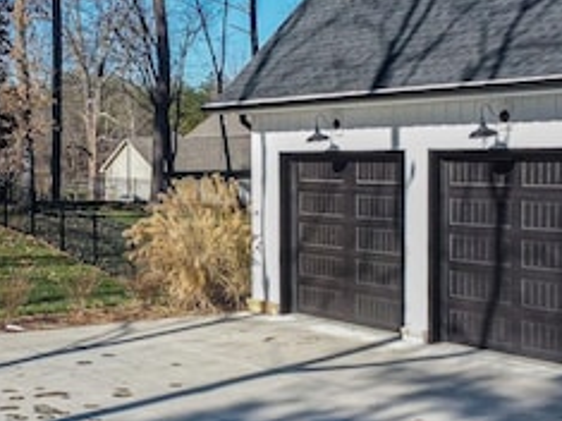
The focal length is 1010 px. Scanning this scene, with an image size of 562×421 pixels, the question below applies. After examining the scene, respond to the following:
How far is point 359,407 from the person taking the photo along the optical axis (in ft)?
25.2

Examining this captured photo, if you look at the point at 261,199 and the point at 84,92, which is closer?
the point at 261,199

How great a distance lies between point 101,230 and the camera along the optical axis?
20.3 metres

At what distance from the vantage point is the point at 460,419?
739 cm

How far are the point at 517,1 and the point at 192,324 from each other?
490 centimetres

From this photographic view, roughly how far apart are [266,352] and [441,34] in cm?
367

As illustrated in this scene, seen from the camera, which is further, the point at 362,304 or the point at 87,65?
the point at 87,65

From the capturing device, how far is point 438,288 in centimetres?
1037

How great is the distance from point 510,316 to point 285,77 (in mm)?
4050

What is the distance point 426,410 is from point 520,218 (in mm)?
2604

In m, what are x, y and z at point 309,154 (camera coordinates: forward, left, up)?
(11.84, -0.32, 0.65)

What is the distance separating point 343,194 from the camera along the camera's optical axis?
11.4 meters

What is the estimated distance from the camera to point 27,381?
8.33 metres

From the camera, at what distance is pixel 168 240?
1252 centimetres

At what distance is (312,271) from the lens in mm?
11914

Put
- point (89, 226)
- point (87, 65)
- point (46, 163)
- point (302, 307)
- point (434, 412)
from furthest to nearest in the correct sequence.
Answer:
point (46, 163), point (87, 65), point (89, 226), point (302, 307), point (434, 412)

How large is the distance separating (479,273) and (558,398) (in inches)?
82.6

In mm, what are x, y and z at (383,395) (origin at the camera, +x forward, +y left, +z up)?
(8111, -802, -1473)

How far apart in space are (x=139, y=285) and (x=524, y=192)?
5122 millimetres

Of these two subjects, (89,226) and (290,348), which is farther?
(89,226)

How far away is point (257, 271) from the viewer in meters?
12.5

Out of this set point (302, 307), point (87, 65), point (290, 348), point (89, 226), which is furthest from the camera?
point (87, 65)

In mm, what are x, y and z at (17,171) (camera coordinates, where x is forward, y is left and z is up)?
(27599, 7351, 1108)
